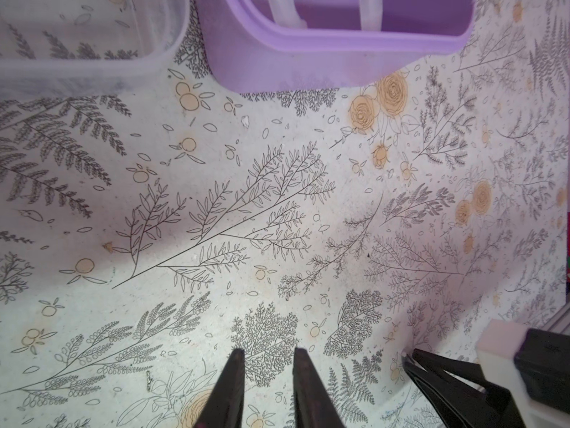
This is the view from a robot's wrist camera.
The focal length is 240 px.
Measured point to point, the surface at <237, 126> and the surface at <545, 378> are 22.7 cm apart.
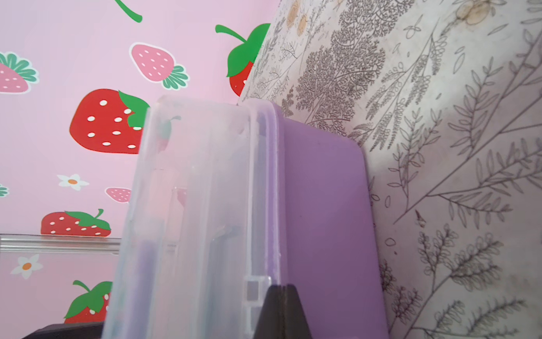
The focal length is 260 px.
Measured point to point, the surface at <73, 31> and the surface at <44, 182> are 40.7 cm apart.
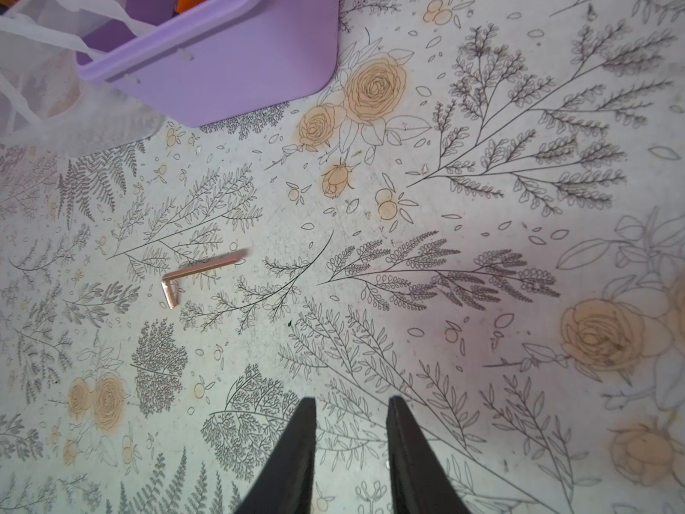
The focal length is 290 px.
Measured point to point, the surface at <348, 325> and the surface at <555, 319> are 9.5 cm apart.
